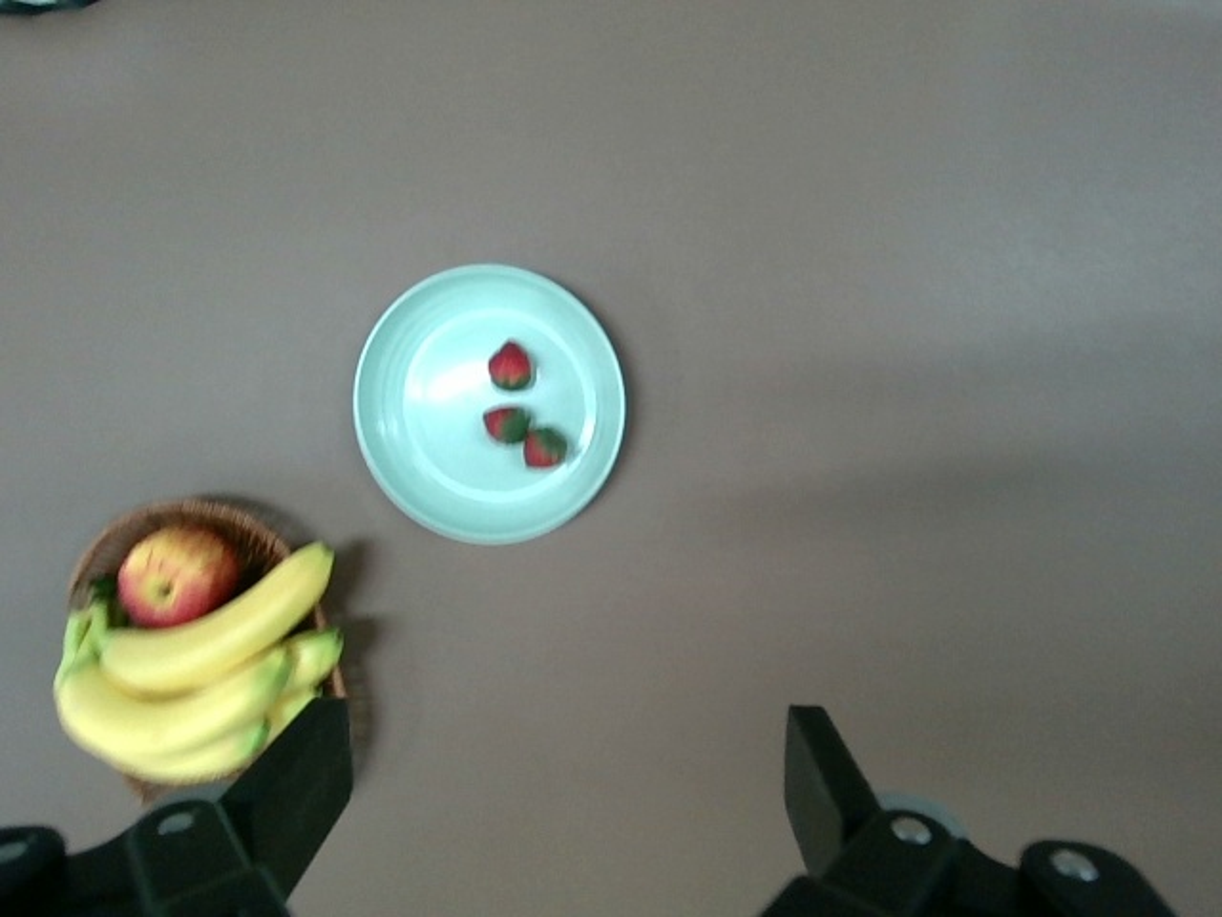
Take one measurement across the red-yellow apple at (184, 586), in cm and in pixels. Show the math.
Real span ≈ 6.8 cm
Edges: (153, 534), (202, 616)
Apparent span = √((202 - 153)² + (616 - 534)²) = 96 px
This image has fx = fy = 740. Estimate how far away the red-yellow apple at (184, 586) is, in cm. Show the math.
Distance = focal length · real span / apparent span = 740 · 6.8 / 96 = 52.4 cm
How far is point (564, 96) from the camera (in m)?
0.526
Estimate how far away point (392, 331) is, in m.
0.538
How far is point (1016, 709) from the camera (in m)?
0.565
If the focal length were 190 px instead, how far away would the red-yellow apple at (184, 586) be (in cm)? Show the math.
Distance = focal length · real span / apparent span = 190 · 6.8 / 96 = 13.5 cm
